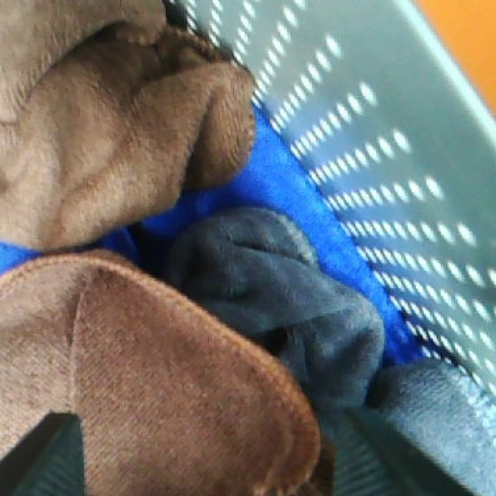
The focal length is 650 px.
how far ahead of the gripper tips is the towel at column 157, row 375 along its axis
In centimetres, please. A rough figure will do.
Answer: 5 centimetres
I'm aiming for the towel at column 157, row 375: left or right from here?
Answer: left
